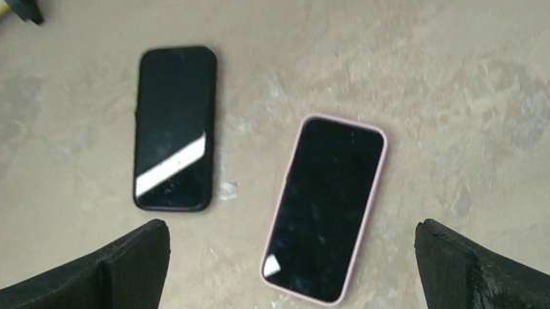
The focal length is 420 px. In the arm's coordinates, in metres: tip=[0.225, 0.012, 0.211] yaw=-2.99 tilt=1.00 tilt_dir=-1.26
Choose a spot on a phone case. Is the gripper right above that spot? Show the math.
Phone case: pixel (176, 100)
Going straight down, the gripper lands at: (353, 224)
Gap right in the image ≈ -0.156 m
Gap up in the image ≈ 0.111 m
Image right, in the arm's axes = (cos(yaw), sin(yaw)) = (cos(-2.99), sin(-2.99)) = (-0.989, -0.151)
Image up, in the arm's axes = (-sin(yaw), cos(yaw)) = (0.151, -0.989)
Move = gap right × image right + gap up × image up = -0.156 × (-0.989, -0.151) + 0.111 × (0.151, -0.989) = (0.171, -0.086) m
Target = tip + move = (0.225, 0.012) + (0.171, -0.086) = (0.396, -0.074) m
Length of the move = √(0.171² + (-0.086)²) = 0.191 m
Lined up (within 0.02 m)? 0.191 ≥ 0.02, so no
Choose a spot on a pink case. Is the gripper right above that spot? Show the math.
Pink case: pixel (313, 116)
Going straight down, the gripper lands at: (353, 224)
Gap right in the image ≈ -0.032 m
Gap up in the image ≈ 0.090 m
Image right, in the arm's axes = (cos(yaw), sin(yaw)) = (cos(-2.99), sin(-2.99)) = (-0.989, -0.151)
Image up, in the arm's axes = (-sin(yaw), cos(yaw)) = (0.151, -0.989)
Move = gap right × image right + gap up × image up = -0.032 × (-0.989, -0.151) + 0.090 × (0.151, -0.989) = (0.045, -0.084) m
Target = tip + move = (0.225, 0.012) + (0.045, -0.084) = (0.270, -0.072) m
Length of the move = √(0.045² + (-0.084)²) = 0.095 m
Lined up (within 0.02 m)? 0.095 ≥ 0.02, so no
